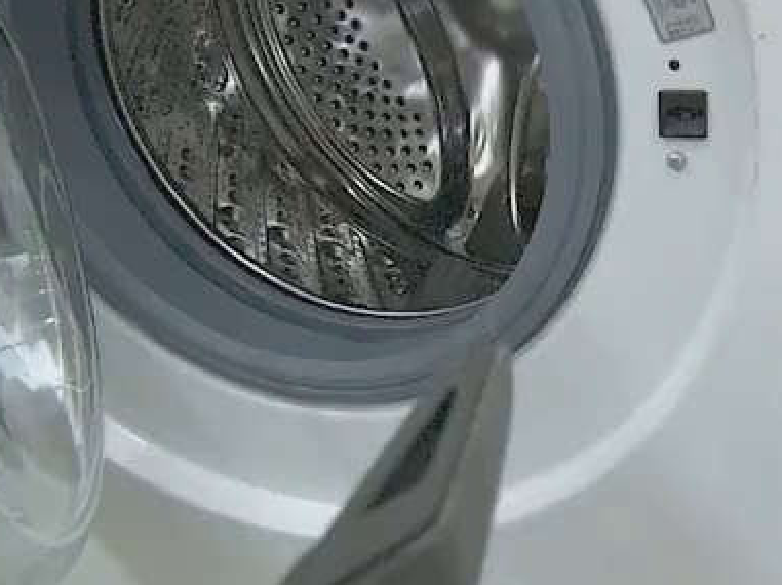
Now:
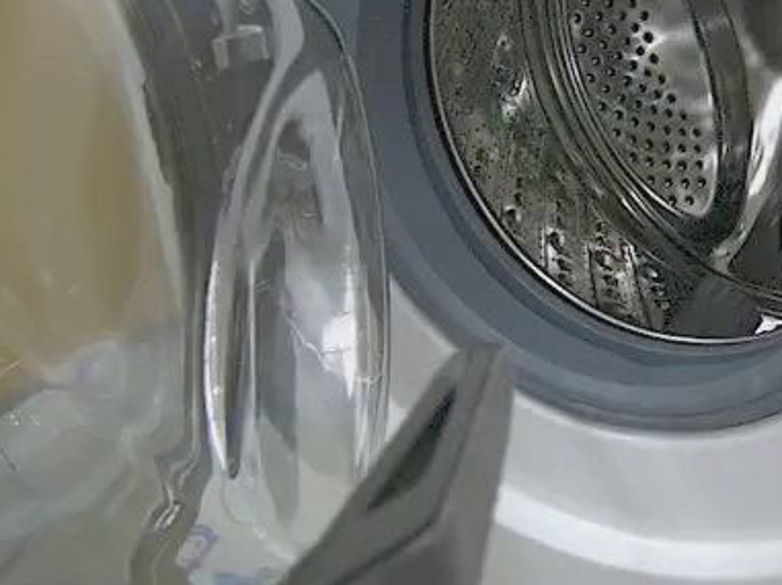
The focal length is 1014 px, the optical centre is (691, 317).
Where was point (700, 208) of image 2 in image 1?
[429, 191]
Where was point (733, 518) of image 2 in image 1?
hidden
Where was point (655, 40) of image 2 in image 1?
[364, 27]
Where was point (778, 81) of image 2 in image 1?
[489, 61]
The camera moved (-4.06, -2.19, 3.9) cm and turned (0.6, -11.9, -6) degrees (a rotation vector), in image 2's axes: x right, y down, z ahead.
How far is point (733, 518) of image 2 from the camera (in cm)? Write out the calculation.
In image 1: hidden, so can't triangulate
Depth ≈ 54.3 cm
